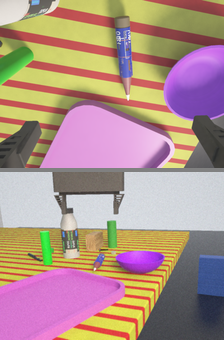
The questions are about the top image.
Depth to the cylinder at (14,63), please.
About 7.4 inches
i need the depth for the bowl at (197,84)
About 9.4 inches
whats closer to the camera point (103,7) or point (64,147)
Point (103,7)
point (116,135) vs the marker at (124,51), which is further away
Point (116,135)
